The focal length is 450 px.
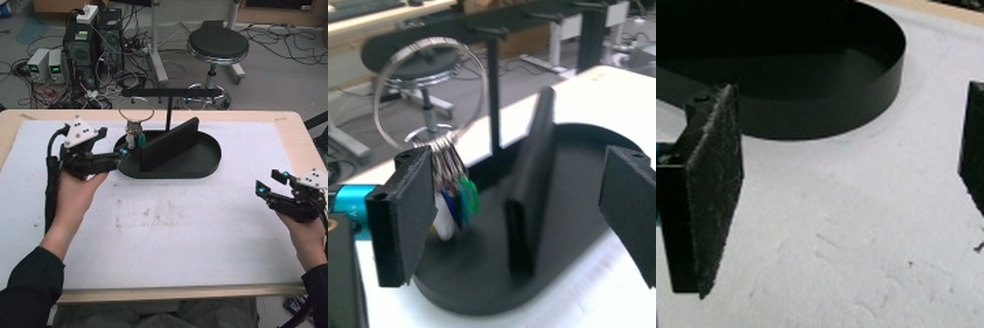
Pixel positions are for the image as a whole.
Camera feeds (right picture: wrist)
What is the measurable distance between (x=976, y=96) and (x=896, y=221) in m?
0.133

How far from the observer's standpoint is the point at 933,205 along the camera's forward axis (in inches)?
9.27

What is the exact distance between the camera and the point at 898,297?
0.197 meters

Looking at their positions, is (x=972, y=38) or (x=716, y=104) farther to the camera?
(x=972, y=38)

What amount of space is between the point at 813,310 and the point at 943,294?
0.057 meters

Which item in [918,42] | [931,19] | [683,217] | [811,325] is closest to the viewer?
[683,217]

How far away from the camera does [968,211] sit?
0.762 ft

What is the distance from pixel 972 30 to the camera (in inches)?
15.08

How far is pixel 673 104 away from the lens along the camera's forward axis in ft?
0.982

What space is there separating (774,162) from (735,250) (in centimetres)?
6.4

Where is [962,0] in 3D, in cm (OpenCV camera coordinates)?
(59.9, -68.6, 185.4)

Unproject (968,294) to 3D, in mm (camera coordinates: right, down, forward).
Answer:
(64, 56, 198)

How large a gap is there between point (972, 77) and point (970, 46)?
4.7 centimetres

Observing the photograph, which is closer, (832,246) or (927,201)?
(832,246)

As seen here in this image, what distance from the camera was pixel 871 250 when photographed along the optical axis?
21.5cm

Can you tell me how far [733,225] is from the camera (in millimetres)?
226

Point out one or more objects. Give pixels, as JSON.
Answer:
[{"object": "tray", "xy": [834, 89]}]

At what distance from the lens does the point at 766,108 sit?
0.845 feet
